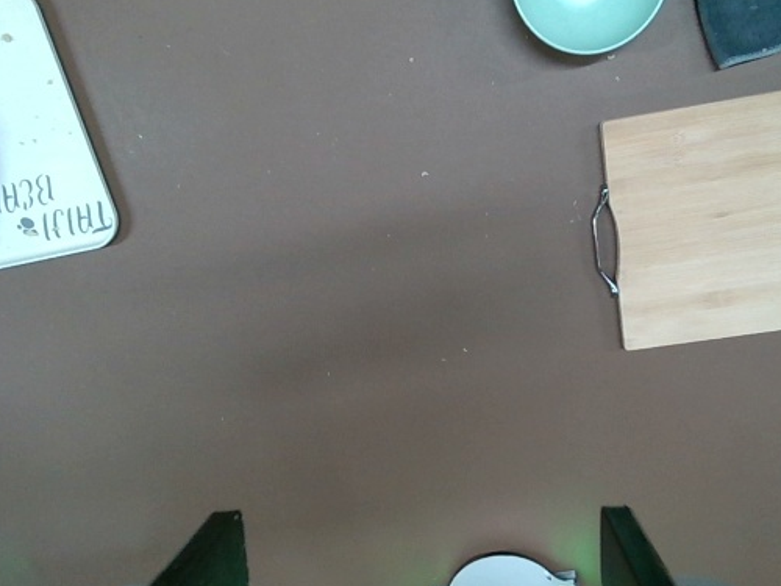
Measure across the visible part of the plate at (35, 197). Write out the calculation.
True span ≈ 25.2 cm
Edges: (39, 11), (39, 260)
Apparent span = 260 - 11 = 249 px
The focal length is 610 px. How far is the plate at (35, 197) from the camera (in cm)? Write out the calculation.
Depth = focal length × true span / apparent span = 610 × 25.2 / 249 = 61.7 cm
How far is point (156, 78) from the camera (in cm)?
59.6
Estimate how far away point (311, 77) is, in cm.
58.6
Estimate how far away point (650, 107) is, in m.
0.577
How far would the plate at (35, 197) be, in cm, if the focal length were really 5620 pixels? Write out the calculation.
Depth = focal length × true span / apparent span = 5620 × 25.2 / 249 = 568.8 cm
